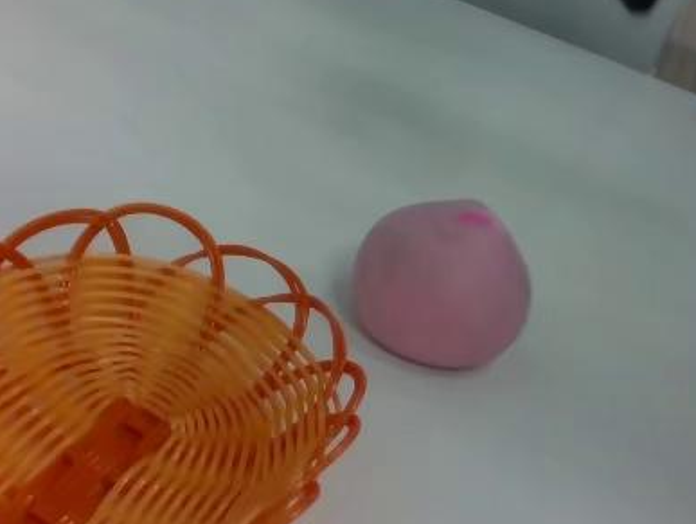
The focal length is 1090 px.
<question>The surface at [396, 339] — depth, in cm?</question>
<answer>38.9</answer>
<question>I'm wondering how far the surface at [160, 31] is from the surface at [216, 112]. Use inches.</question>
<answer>3.7</answer>
